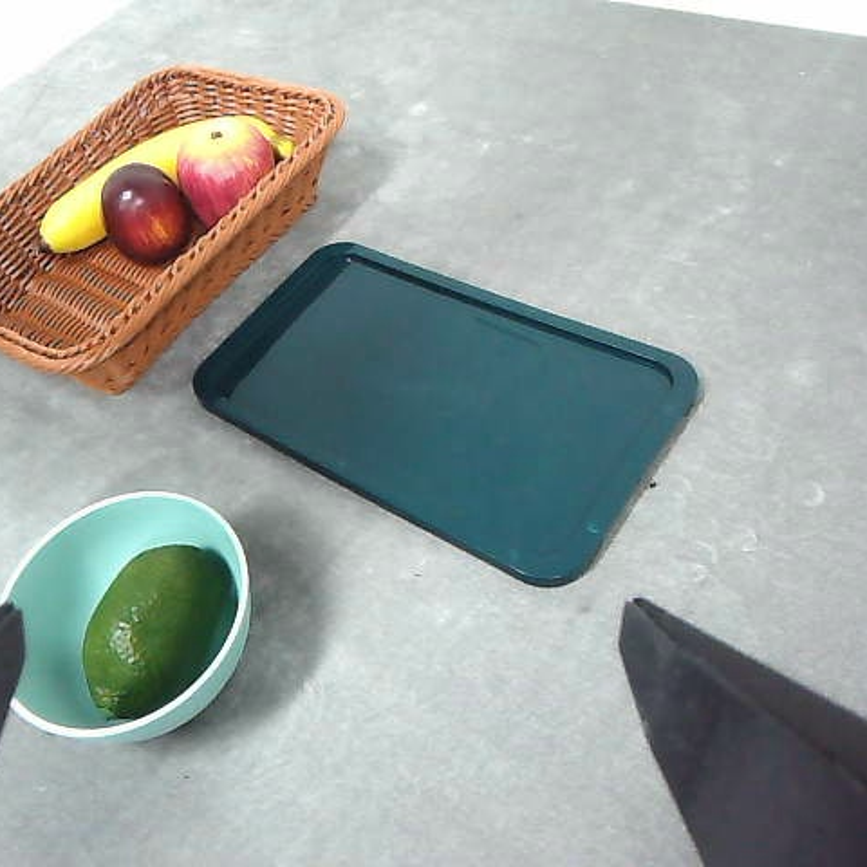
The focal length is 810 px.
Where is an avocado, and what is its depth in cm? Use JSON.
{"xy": [159, 624], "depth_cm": 36.5}
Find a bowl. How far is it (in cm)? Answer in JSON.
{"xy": [67, 569], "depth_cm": 40.6}
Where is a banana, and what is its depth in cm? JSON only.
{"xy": [73, 224], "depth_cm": 57.7}
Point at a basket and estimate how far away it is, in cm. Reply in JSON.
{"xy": [87, 315], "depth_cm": 56.8}
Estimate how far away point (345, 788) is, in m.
0.353
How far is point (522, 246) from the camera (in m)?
0.543
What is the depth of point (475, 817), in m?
0.337
